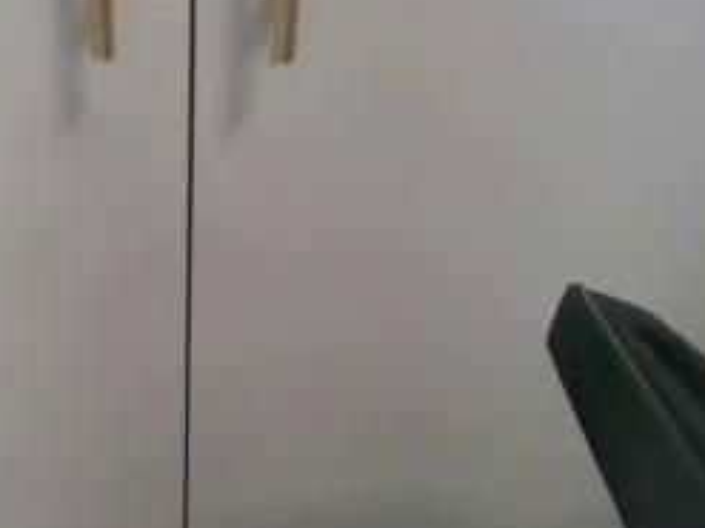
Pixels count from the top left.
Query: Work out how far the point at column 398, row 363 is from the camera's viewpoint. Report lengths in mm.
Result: Its depth is about 580 mm.
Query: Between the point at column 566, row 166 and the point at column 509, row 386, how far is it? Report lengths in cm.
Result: About 15.7 cm apart.
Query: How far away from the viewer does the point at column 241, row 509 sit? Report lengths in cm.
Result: About 65.3 cm.
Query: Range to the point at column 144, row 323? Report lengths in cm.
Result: Roughly 53.5 cm.
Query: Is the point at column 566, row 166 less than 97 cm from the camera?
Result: yes
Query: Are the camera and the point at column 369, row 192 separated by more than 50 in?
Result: no
